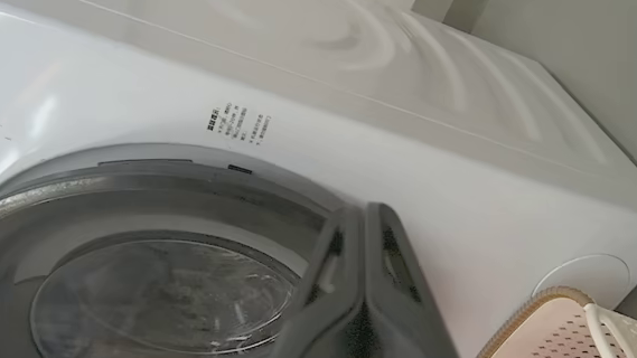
### Given the spot at pixel column 486, row 50 and the spot at pixel column 99, row 143, return the one farther from the camera. Use a full sentence.
Between the spot at pixel column 486, row 50 and the spot at pixel column 99, row 143, the object deeper in the scene is the spot at pixel column 486, row 50.

### Distance of the spot at pixel column 158, row 327 from the lens? Use a full sentence.
Looking through the camera, the spot at pixel column 158, row 327 is about 0.614 meters away.

### farther from camera: the spot at pixel column 89, row 300 than the spot at pixel column 38, row 204? (yes/no)
yes

### In this picture, how far from the camera is the spot at pixel column 478, row 264? Use a full sentence.
From where the picture was taken, the spot at pixel column 478, row 264 is about 0.529 meters away.

### Along the viewing direction, how far away is the spot at pixel column 187, row 301? Use a full sentence.
From where the picture was taken, the spot at pixel column 187, row 301 is about 0.589 meters away.

